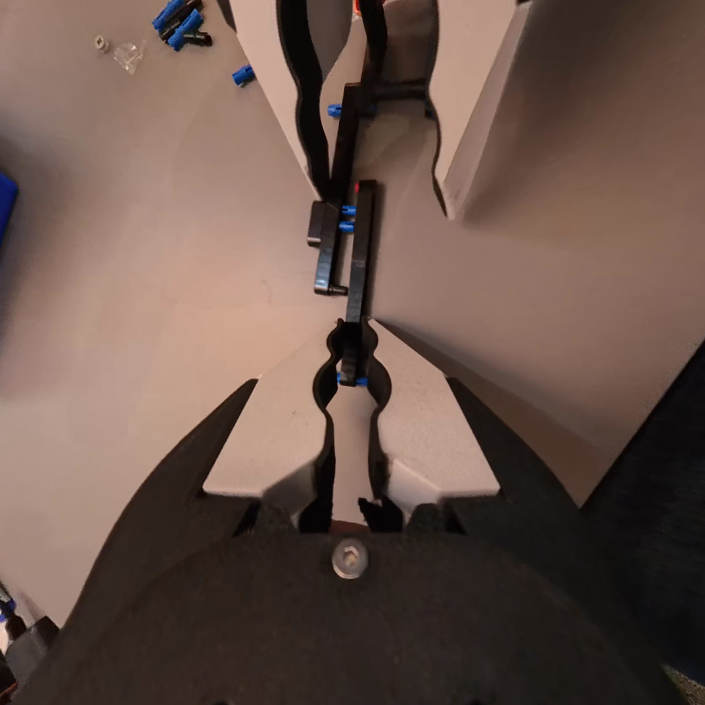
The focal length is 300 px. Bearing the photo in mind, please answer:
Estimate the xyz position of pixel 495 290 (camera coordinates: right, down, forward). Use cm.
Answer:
(6.6, -2.9, 13.8)

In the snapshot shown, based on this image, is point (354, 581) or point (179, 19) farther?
point (179, 19)

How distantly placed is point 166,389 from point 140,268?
0.082m

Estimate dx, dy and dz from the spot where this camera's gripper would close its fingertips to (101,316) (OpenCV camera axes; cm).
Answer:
(-17.5, -1.0, 5.5)

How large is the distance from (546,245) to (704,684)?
213 millimetres

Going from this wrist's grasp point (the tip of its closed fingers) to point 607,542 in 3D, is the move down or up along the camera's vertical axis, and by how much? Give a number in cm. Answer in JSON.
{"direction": "down", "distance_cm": 10.4}

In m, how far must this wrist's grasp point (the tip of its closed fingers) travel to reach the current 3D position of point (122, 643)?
0.128

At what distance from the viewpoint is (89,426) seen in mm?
216

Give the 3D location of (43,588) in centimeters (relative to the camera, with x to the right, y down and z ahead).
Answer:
(-25.3, 19.3, 24.2)

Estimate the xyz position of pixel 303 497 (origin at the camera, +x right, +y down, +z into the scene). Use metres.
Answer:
(-0.012, 0.035, 0.071)

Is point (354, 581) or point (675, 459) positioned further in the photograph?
point (675, 459)

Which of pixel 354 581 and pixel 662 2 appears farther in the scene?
pixel 662 2

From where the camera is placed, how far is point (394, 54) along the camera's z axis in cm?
14.4

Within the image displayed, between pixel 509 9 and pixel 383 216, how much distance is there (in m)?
0.084

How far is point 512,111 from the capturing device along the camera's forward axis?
0.132m

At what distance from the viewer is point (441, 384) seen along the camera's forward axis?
0.092 metres

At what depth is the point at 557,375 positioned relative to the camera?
133 millimetres

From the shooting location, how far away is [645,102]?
0.389 feet

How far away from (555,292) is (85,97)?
31.5cm

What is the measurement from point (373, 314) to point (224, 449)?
0.335ft

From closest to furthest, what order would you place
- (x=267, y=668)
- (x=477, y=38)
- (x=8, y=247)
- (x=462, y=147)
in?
(x=267, y=668) < (x=477, y=38) < (x=462, y=147) < (x=8, y=247)

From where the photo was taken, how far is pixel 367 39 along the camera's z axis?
0.140 metres

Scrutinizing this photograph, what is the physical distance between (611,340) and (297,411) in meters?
0.135

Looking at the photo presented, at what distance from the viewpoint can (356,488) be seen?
16.2cm

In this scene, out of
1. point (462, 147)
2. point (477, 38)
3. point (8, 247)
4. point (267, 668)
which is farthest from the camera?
point (8, 247)

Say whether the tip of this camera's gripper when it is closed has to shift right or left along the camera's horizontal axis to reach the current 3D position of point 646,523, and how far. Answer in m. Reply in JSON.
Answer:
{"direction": "right", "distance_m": 0.131}

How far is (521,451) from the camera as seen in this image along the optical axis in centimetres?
7.1
